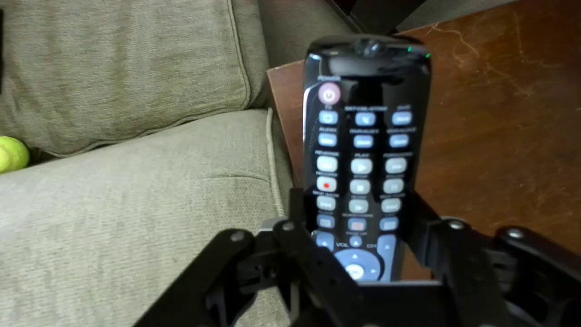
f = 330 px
How far is the sofa at (136, 209) from me, looking through this camera?
=> 32.8cm
Which is closer to where the photo was taken from, point (249, 240) or point (142, 105)?
=> point (249, 240)
closest to cam between point (77, 116) and point (457, 185)?
=> point (457, 185)
Point (193, 283) — depth?
=> 9.5cm
Is the camera closer to point (218, 146) than to point (140, 25)?
=> yes
Can you estimate how far the sofa at (136, 209) is from point (77, 116)?
=> 32.8cm
